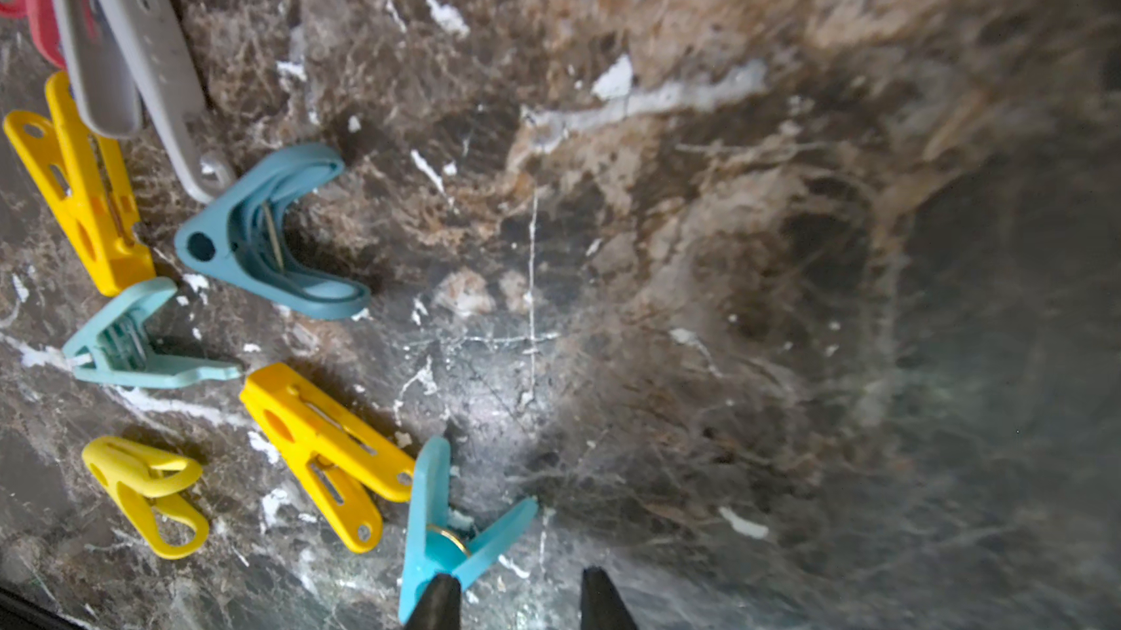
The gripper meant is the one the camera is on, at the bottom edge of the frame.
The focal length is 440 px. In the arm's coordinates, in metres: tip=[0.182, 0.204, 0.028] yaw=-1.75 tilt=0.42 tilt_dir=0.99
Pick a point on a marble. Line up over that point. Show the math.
Marble: pixel (758, 310)
Spot straight below the gripper: (550, 534)
Offset right in the picture ≈ 0.038 m
Offset up in the picture ≈ 0.059 m
Picture right, in the arm's axes = (cos(yaw), sin(yaw)) = (cos(-1.75), sin(-1.75)) = (-0.178, -0.984)
Picture up, in the arm's axes = (-sin(yaw), cos(yaw)) = (0.984, -0.178)
Move = offset right × picture right + offset up × picture up = 0.038 × (-0.178, -0.984) + 0.059 × (0.984, -0.178) = (0.051, -0.048) m
New position = tip + move = (0.182, 0.204) + (0.051, -0.048) = (0.233, 0.156) m
Distance to move = √(0.051² + (-0.048)²) = 0.070 m
Lined up before moving (within 0.02 m)? 0.070 ≥ 0.02, so no
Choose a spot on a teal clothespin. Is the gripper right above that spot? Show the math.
Teal clothespin: pixel (111, 349)
Spot straight below the gripper: (550, 534)
Offset right in the picture ≈ -0.145 m
Offset up in the picture ≈ 0.033 m
Picture right, in the arm's axes = (cos(yaw), sin(yaw)) = (cos(-1.75), sin(-1.75)) = (-0.178, -0.984)
Picture up, in the arm's axes = (-sin(yaw), cos(yaw)) = (0.984, -0.178)
Move = offset right × picture right + offset up × picture up = -0.145 × (-0.178, -0.984) + 0.033 × (0.984, -0.178) = (0.058, 0.137) m
New position = tip + move = (0.182, 0.204) + (0.058, 0.137) = (0.240, 0.341) m
Distance to move = √(0.058² + 0.137²) = 0.149 m
Lined up (within 0.02 m)? 0.149 ≥ 0.02, so no
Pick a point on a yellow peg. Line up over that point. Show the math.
Yellow peg: pixel (98, 215)
Spot straight below the gripper: (550, 534)
Offset right in the picture ≈ -0.134 m
Offset up in the picture ≈ 0.072 m
Picture right, in the arm's axes = (cos(yaw), sin(yaw)) = (cos(-1.75), sin(-1.75)) = (-0.178, -0.984)
Picture up, in the arm's axes = (-sin(yaw), cos(yaw)) = (0.984, -0.178)
Move = offset right × picture right + offset up × picture up = -0.134 × (-0.178, -0.984) + 0.072 × (0.984, -0.178) = (0.095, 0.119) m
New position = tip + move = (0.182, 0.204) + (0.095, 0.119) = (0.277, 0.323) m
Distance to move = √(0.095² + 0.119²) = 0.152 m
Lined up before moving (within 0.02 m)? 0.152 ≥ 0.02, so no
